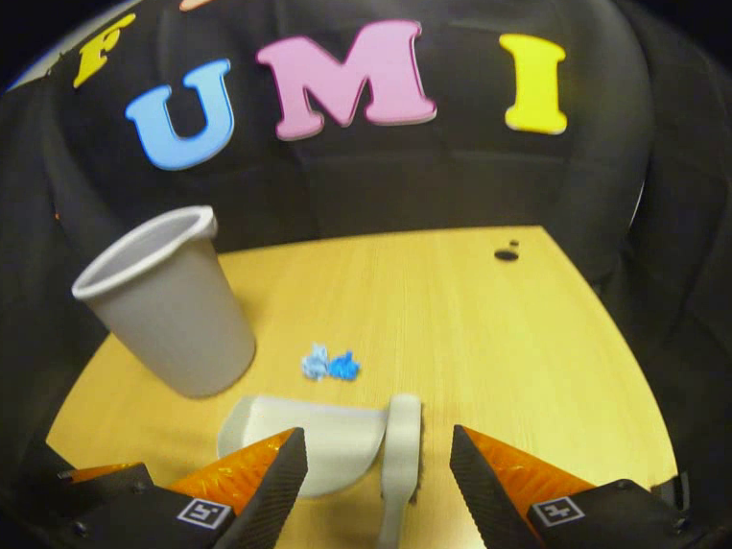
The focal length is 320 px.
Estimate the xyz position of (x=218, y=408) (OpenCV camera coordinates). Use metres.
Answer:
(-0.198, 0.193, 0.335)

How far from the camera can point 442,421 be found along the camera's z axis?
0.28 meters

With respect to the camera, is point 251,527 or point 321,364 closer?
point 251,527

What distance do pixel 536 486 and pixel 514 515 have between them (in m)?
0.02

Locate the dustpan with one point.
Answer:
(324, 437)

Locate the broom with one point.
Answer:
(399, 480)

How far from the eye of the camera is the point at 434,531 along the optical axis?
0.575 feet

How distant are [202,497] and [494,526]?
9.8 centimetres

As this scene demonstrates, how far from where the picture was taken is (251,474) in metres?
0.08

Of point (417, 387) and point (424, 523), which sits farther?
point (417, 387)

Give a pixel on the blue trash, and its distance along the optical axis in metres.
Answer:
(336, 367), 0.363 metres

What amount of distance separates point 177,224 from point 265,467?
36.2cm

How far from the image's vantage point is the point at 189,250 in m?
0.27

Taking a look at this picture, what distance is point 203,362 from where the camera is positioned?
317mm

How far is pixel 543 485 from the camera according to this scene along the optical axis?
0.07 metres

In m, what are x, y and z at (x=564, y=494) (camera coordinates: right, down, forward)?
(0.065, 0.078, 0.058)

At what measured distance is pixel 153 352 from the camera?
27.6 centimetres

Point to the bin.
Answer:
(170, 307)

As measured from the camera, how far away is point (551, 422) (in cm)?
25.2

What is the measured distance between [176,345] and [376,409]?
241 mm

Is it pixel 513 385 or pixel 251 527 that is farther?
pixel 513 385
